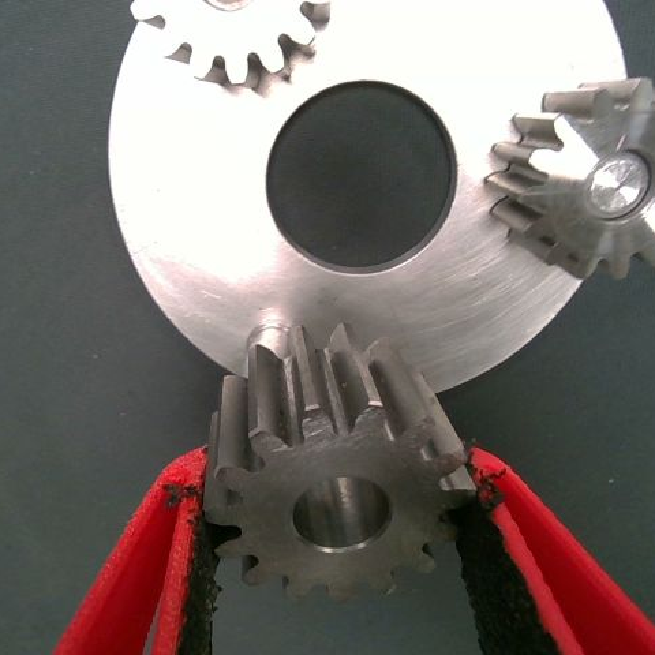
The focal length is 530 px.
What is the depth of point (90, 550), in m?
0.21
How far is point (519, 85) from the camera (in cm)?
12.7
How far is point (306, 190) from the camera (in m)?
0.15
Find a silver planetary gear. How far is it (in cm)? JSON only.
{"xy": [337, 453], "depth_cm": 7.6}
